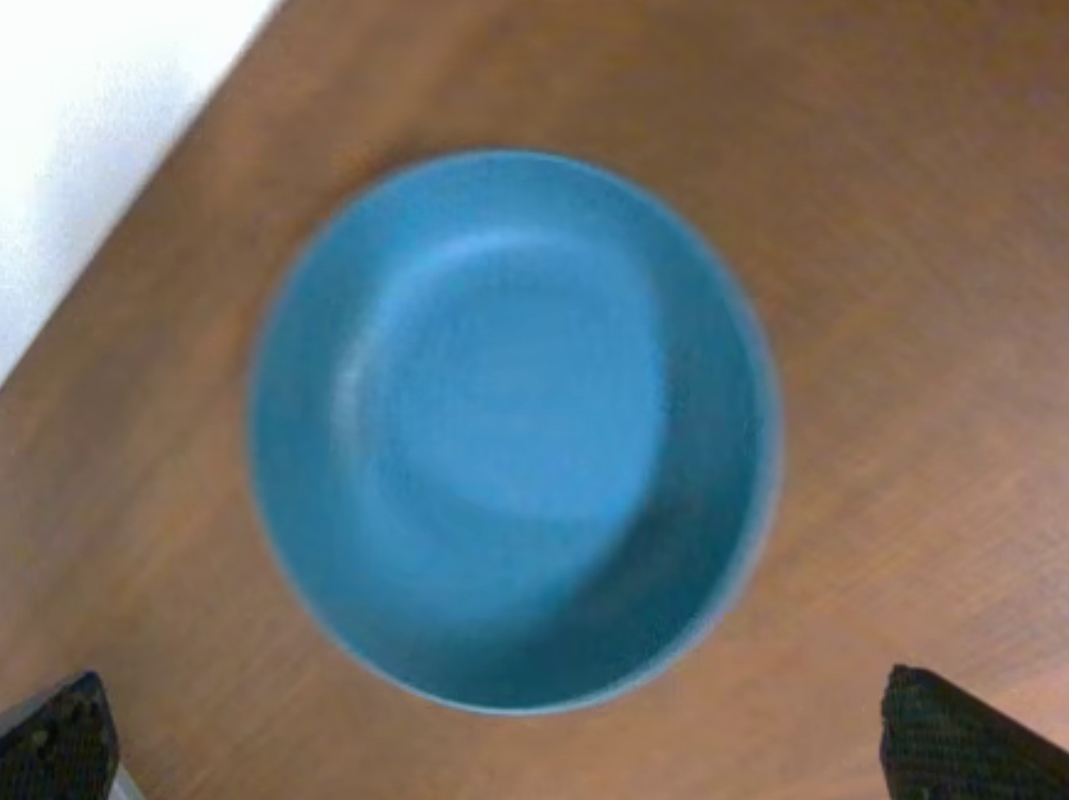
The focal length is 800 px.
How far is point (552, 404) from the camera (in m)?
0.323
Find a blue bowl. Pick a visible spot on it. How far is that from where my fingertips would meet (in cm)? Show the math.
Where the fingertips would meet: pixel (478, 716), depth ≈ 9.5 cm
Blue bowl: pixel (518, 436), depth ≈ 32.9 cm
Ahead = object depth - fingertip depth = 32.9 - 9.5 = 23.4 cm
Right of the fingertips ≈ 1.6 cm
Down from the fingertips ≈ -2.9 cm
Distance = √(ahead² + right² + down²) = √(23.4² + 1.6² + (-2.9)²) = 23.6 cm
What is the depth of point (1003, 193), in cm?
26.4
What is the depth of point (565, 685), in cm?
29.2
